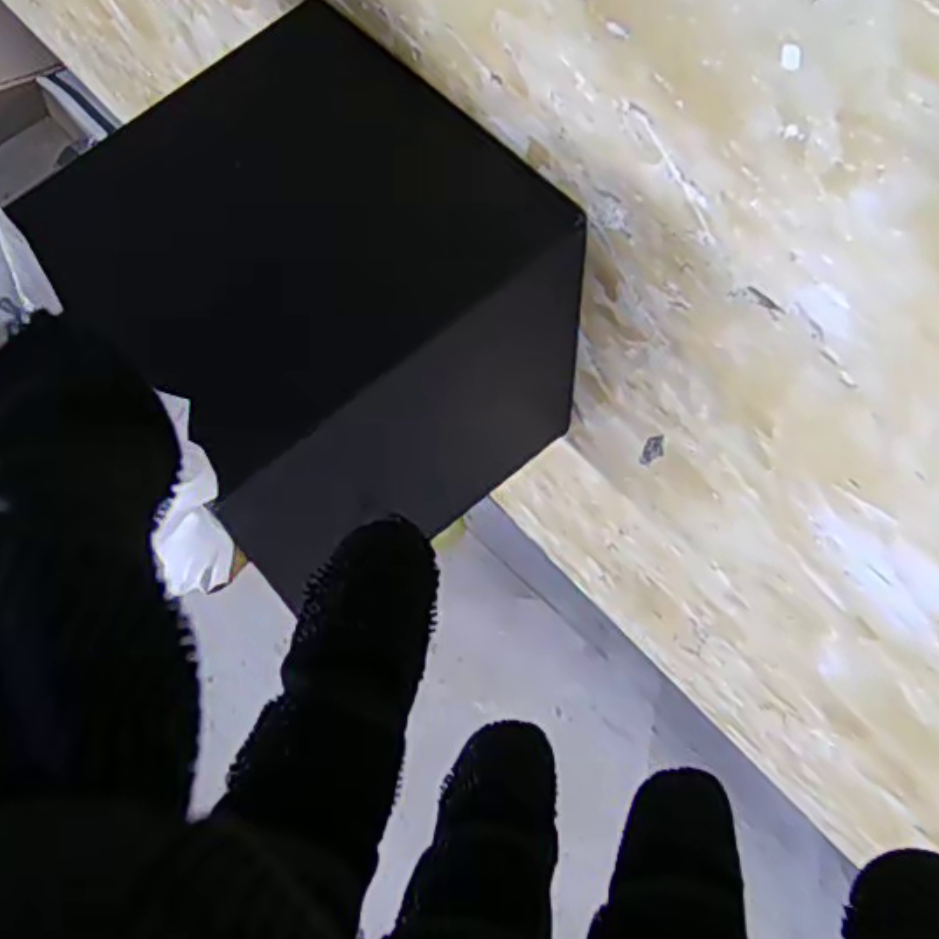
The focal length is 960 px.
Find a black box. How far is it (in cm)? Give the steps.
Pixel: (319, 254)
Endpoints: (186, 396), (514, 155)
Span in the image = √((514 - 186)² + (396 - 155)²) = 407 px
Real span ≈ 13.2 cm
Distance from the camera = focal length × real span / span in the image = 960 × 13.2 / 407 = 31.1 cm
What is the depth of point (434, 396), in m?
0.317
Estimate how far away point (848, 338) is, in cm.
23.7
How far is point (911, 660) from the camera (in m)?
0.313
